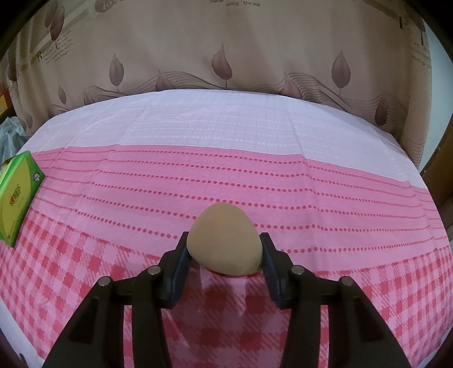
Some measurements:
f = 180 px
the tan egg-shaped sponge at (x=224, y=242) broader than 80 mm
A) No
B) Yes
A
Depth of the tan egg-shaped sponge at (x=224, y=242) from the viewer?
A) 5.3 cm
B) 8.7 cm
B
